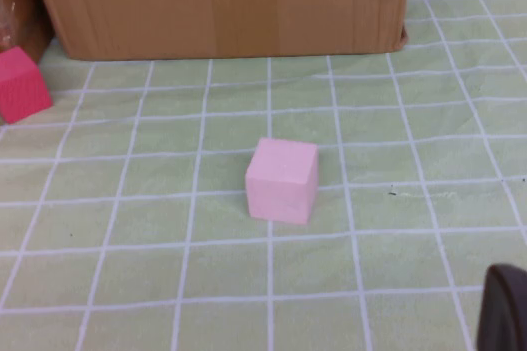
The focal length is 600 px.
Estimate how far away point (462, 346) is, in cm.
29.3
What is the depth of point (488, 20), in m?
0.513
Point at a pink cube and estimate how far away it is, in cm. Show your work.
Position in the image: (282, 181)
Edge pixels: (275, 220), (287, 140)
Size in the image = √((287 − 275)² + (220 − 140)²) = 81 px
Actual size ≈ 4.7 cm
Depth = focal length × actual size / size in the image = 600 × 4.7 / 81 = 34.8 cm
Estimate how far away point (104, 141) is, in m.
0.413
